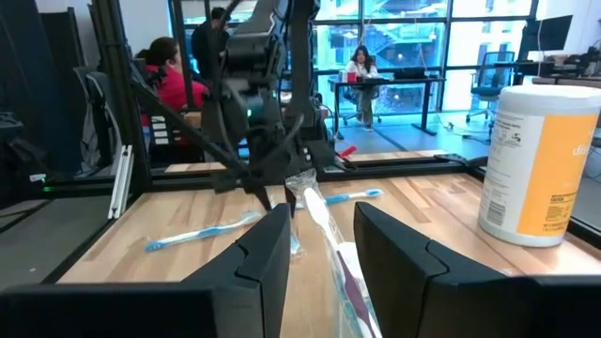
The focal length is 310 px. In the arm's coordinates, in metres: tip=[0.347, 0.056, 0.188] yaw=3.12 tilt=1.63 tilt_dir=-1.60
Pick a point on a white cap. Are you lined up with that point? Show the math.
White cap: at (532, 99)
Where the gripper would land, going straight down: below the image
Error right in the image ≈ 0.277 m
Error up in the image ≈ 0.282 m
Image right, in the arm's axes = (cos(yaw), sin(yaw)) = (cos(3.12), sin(3.12)) = (-1.000, 0.022)
Image up, in the arm's axes = (-sin(yaw), cos(yaw)) = (-0.022, -1.000)
Move = error right × image right + error up × image up = 0.277 × (-1.000, 0.022) + 0.282 × (-0.022, -1.000) = (-0.283, -0.276) m
New position = tip + move = (0.347, 0.056) + (-0.283, -0.276) = (0.064, -0.220) m
Length of the move = √((-0.283)² + (-0.276)²) = 0.395 m
Lined up (within 0.02 m)? 0.395 ≥ 0.02, so no
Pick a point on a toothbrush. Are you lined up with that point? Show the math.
Toothbrush: at (213, 229)
Where the gripper would land, going straight down: below the image
Error right in the image ≈ -0.161 m
Error up in the image ≈ 0.339 m
Image right, in the arm's axes = (cos(yaw), sin(yaw)) = (cos(3.12), sin(3.12)) = (-1.000, 0.022)
Image up, in the arm's axes = (-sin(yaw), cos(yaw)) = (-0.022, -1.000)
Move = error right × image right + error up × image up = -0.161 × (-1.000, 0.022) + 0.339 × (-0.022, -1.000) = (0.154, -0.343) m
New position = tip + move = (0.347, 0.056) + (0.154, -0.343) = (0.501, -0.287) m
Length of the move = √(0.154² + (-0.343)²) = 0.376 m
Lined up (within 0.02 m)? 0.376 ≥ 0.02, so no
